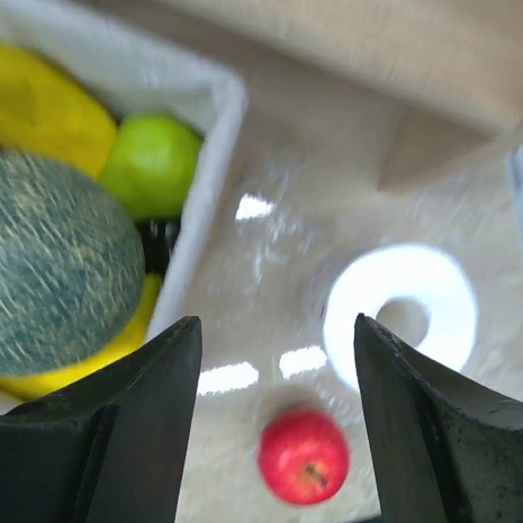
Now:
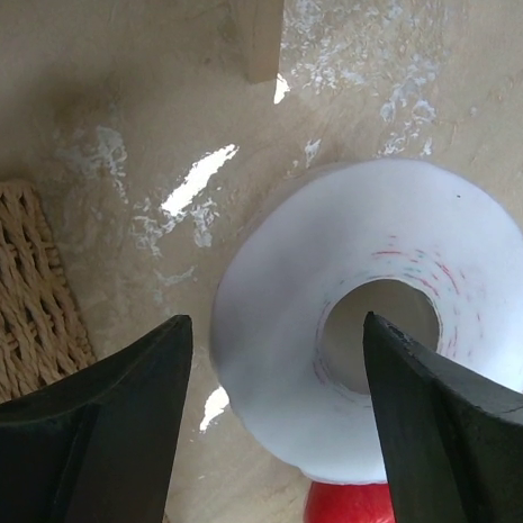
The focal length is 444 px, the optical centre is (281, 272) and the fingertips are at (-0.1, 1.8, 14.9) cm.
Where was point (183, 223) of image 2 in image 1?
[299, 233]
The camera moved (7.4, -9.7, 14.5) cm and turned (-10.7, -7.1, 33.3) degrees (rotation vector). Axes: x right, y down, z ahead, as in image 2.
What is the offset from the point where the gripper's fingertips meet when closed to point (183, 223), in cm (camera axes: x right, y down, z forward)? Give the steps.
In image 1: (299, 233)
Lens distortion: small
Without the rotation = (299, 233) rotated by (10.7, 7.1, -33.3) degrees = (303, 131)
Parallax in x = 303 - 183 = 120 px
Pixels from centre = 303 - 281 = 22 px
Depth = (focal length * move right - pixels from centre * move ahead) / parallax = (444 * 7.4 - 22 * 14.5) / 120 = (3285.6 - 319) / 120 = 2966.6 / 120 = 24.7 cm
Right of the camera = (x - centre x) * depth / focal length = (183 - 281) * 24.7 / 444 = -5.5 cm
Down from the camera = (y - centre y) * depth / focal length = (223 - 272) * 24.7 / 444 = -2.7 cm
From the fingertips = (right, down, depth) - fingertips = (-5.5, -2.7, 24.7) - (-0.1, 1.8, 14.9) = (-5.4, -4.5, 9.8) cm
If I closed now, would that point be between the fingertips? no
